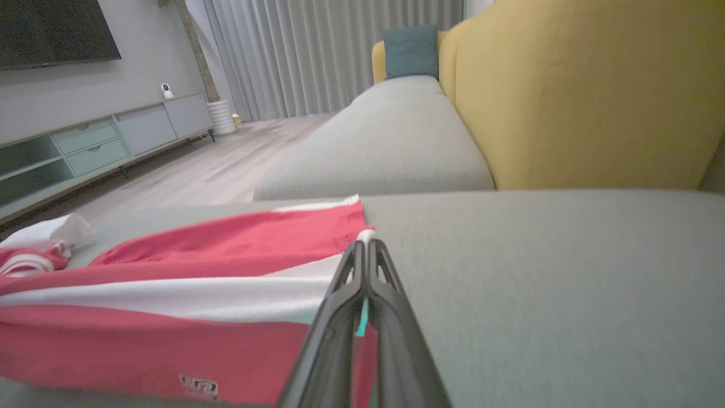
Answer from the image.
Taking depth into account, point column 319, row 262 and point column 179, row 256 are 163 mm apart.
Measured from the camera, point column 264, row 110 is 3790 mm away.
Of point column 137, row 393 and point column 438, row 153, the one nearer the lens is point column 137, row 393.
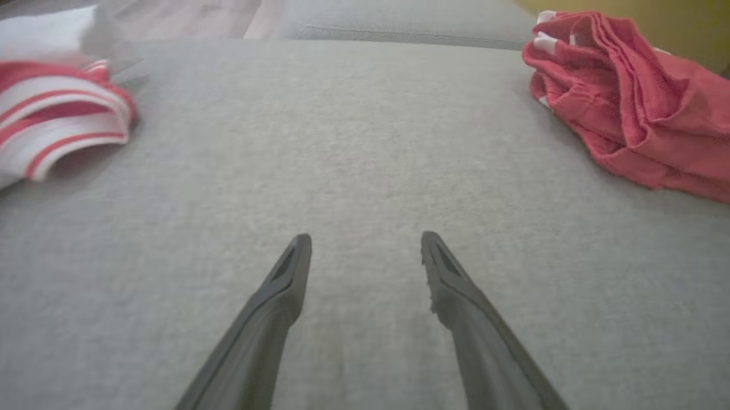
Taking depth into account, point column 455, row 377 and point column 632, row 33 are 221 mm apart.
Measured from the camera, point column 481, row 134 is 184 mm away.
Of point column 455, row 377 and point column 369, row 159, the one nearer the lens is point column 455, row 377.
